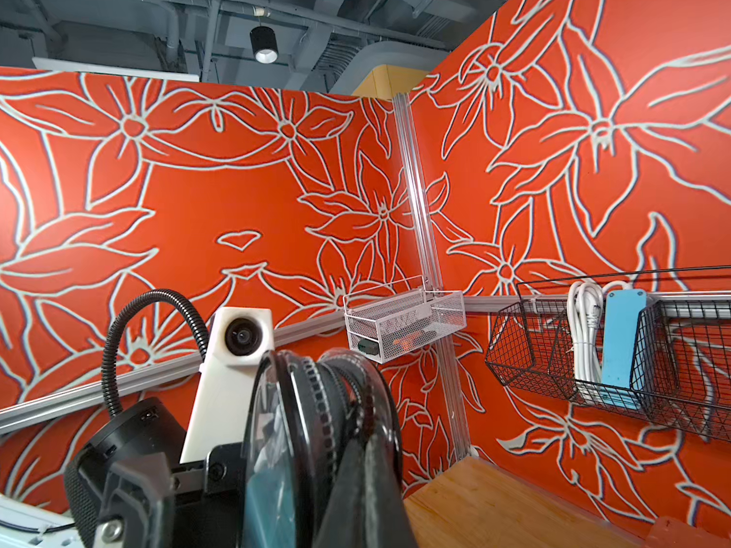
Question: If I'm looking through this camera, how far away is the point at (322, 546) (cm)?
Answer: 6.1 centimetres.

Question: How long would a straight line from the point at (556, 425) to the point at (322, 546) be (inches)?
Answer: 31.5 inches.

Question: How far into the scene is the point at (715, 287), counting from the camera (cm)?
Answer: 45.0 centimetres.

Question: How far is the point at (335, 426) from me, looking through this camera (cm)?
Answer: 10.1 centimetres.

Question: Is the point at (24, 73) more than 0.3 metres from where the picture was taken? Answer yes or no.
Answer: Yes.

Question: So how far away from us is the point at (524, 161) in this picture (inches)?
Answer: 25.3 inches.

